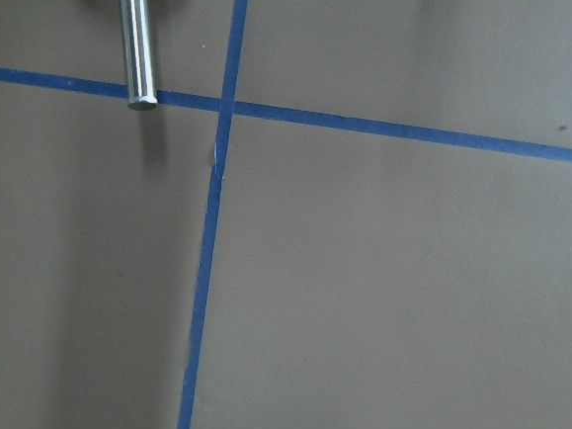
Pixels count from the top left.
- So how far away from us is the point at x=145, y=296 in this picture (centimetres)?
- roughly 34.9 centimetres
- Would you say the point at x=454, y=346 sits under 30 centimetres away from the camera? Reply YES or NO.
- NO
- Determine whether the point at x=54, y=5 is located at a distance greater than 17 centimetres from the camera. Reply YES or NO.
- YES
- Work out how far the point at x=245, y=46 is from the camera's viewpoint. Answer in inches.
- roughly 13.5 inches
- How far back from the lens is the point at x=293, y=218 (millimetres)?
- roughly 351 millimetres
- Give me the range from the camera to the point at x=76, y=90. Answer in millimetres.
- roughly 339 millimetres
